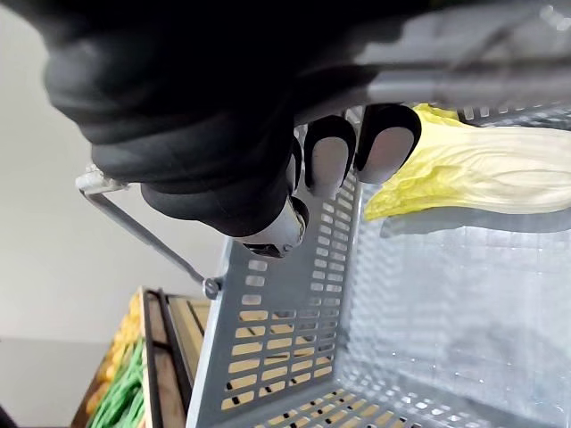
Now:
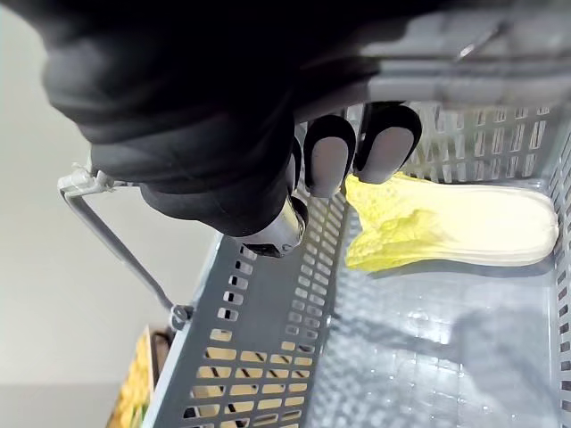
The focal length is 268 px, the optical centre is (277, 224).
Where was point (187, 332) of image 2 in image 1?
moved
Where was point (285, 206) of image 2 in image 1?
on the gripper
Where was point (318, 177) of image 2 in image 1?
on the gripper
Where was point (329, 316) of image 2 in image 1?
hidden
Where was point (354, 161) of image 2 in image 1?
on the gripper
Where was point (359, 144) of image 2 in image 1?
on the gripper
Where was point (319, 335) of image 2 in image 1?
hidden
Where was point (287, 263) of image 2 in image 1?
hidden
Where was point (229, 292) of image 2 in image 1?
hidden
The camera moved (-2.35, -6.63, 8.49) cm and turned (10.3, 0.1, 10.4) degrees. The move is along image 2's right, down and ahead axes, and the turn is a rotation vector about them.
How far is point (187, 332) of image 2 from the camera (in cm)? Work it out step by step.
Same point in image 1: it moved, so can't triangulate
Depth by eye ≈ 18.9 cm
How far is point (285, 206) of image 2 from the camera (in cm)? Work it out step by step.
Same point in image 1: it moves with the camera, so can't triangulate
Depth by eye ≈ 8.9 cm
